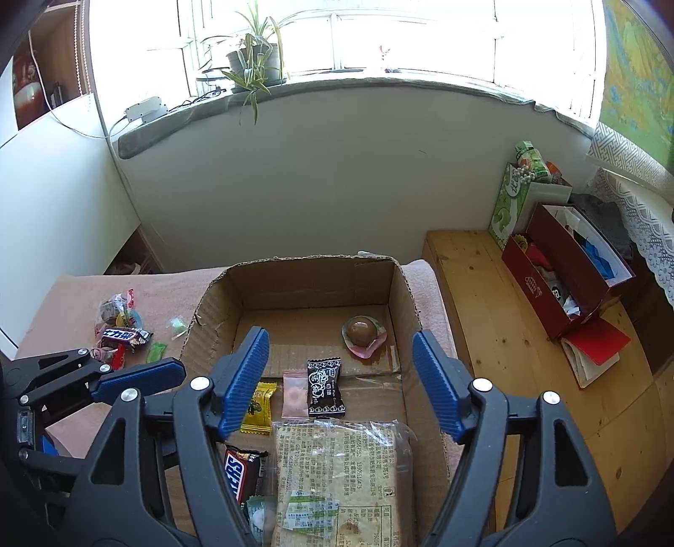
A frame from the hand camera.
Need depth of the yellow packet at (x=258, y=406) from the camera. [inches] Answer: 7.0
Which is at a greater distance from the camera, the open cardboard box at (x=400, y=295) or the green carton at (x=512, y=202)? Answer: green carton
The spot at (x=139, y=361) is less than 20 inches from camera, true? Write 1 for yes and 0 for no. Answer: 1
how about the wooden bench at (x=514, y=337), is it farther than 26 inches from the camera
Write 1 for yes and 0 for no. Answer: 0
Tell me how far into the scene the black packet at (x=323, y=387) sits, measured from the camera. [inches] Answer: 7.5
